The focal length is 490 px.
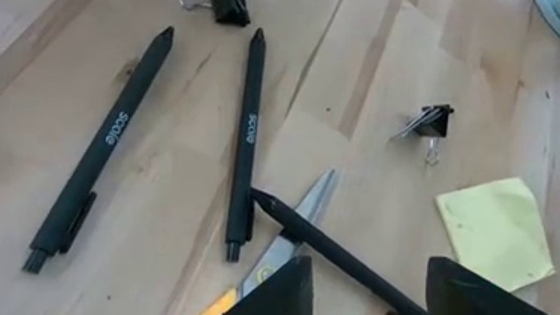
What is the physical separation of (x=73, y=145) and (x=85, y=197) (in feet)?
0.091

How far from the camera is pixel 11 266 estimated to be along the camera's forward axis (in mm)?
202

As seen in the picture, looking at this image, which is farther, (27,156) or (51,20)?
(51,20)

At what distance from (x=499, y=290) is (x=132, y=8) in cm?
25.0

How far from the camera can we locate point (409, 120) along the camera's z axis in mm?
338

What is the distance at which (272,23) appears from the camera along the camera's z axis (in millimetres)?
317

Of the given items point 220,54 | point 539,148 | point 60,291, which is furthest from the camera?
point 539,148

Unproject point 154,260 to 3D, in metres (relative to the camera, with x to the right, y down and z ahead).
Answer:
(-0.057, 0.048, 0.226)

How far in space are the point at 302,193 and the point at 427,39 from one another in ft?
0.621

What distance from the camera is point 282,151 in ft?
0.921

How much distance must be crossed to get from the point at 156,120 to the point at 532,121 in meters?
0.321

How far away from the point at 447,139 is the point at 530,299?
129mm

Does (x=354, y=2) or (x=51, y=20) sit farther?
(x=354, y=2)

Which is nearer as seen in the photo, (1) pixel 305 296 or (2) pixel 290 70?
(1) pixel 305 296

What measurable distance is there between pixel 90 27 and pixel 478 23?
0.325 m

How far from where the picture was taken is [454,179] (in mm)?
333

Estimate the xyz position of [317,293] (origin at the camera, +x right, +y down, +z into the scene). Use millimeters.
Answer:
(20, 73, 254)

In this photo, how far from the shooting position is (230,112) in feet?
0.906

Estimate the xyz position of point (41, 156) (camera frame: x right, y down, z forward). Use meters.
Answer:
(-0.105, 0.000, 0.224)

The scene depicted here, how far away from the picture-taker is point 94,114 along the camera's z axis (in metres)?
0.243

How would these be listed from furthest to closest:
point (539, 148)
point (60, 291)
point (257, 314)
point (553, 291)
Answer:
point (539, 148) → point (553, 291) → point (60, 291) → point (257, 314)

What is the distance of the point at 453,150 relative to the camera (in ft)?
1.133

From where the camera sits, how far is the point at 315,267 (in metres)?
0.259
